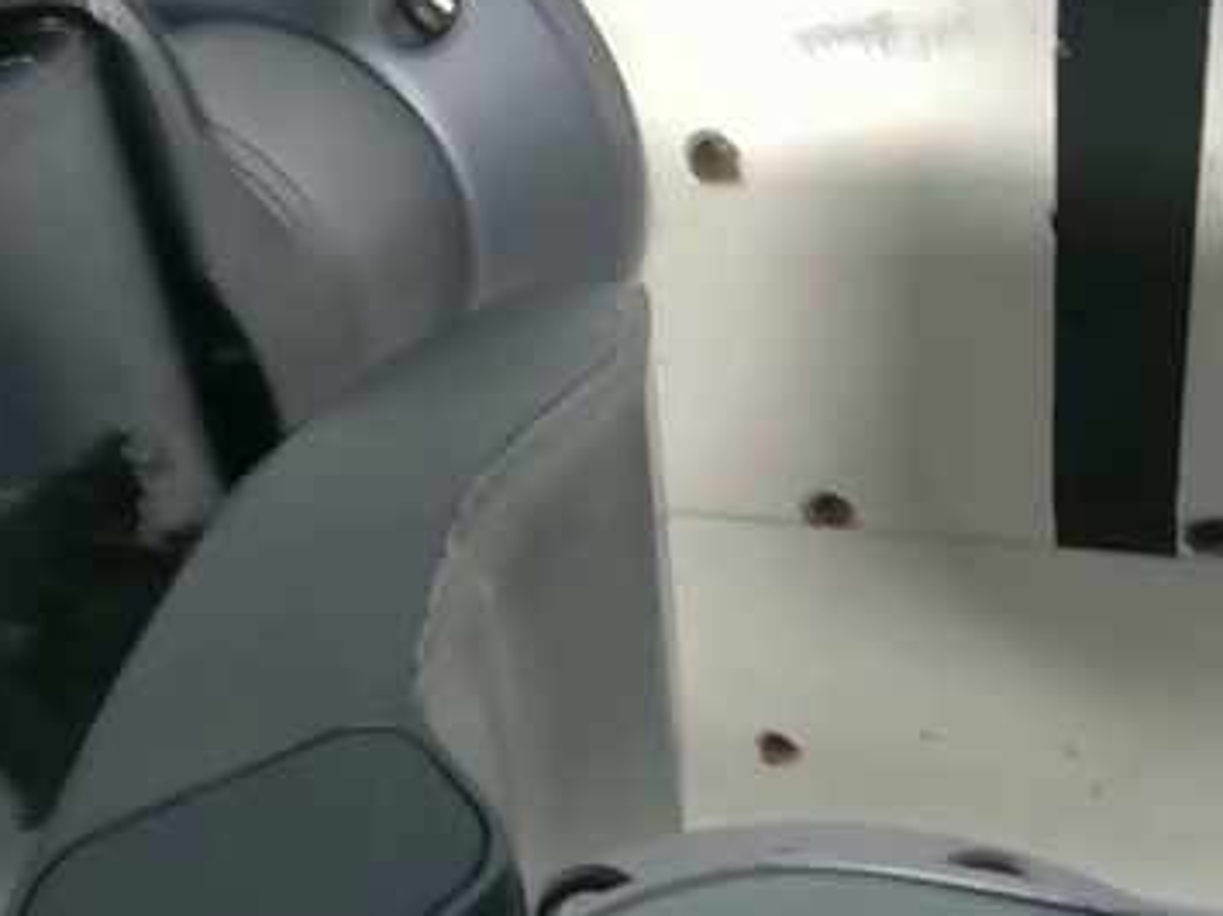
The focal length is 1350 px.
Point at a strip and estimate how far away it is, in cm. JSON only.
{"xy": [1135, 74], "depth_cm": 18.7}
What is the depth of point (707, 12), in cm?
20.1
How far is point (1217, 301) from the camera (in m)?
0.20
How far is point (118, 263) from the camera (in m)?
0.14
